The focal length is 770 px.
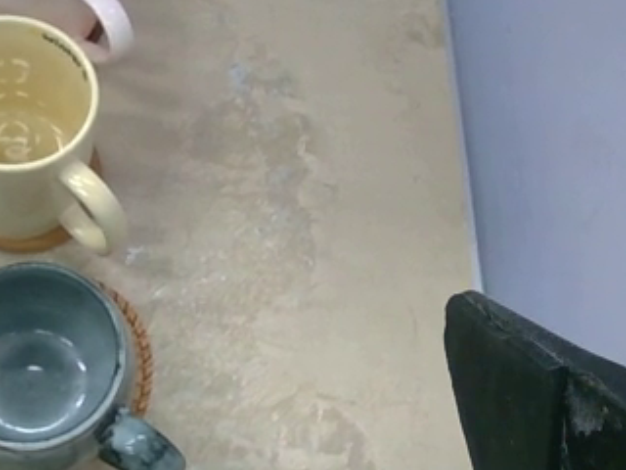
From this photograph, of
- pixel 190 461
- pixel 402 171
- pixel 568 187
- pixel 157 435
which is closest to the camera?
pixel 157 435

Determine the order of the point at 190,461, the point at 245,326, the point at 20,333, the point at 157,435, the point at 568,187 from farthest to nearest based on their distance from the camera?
the point at 568,187, the point at 245,326, the point at 190,461, the point at 20,333, the point at 157,435

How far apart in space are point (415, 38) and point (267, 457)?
310 millimetres

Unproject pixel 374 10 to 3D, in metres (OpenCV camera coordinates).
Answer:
(0.043, -0.159, 0.553)

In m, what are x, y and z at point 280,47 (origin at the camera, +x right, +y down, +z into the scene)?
(-0.023, -0.126, 0.517)

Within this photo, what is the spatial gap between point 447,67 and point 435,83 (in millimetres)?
18

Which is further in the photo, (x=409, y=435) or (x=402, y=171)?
(x=402, y=171)

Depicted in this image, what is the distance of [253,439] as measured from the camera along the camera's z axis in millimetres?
423

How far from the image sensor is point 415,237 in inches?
19.69

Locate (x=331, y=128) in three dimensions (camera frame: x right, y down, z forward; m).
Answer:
(0.011, -0.070, 0.508)

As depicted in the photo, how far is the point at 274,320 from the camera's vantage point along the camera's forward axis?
17.72 inches

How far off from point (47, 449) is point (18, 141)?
0.20 meters

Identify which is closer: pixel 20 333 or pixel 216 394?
pixel 20 333

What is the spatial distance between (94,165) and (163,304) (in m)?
0.09

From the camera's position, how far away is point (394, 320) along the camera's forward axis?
47.6 cm

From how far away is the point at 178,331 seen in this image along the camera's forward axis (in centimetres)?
42.9

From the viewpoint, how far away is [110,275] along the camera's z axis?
42.6cm

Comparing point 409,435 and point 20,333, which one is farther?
point 409,435

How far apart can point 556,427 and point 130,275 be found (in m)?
0.35

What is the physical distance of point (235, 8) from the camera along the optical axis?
516mm

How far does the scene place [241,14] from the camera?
0.52 m

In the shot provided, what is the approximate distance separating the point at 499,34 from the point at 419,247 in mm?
175

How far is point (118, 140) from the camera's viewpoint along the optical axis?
456 mm
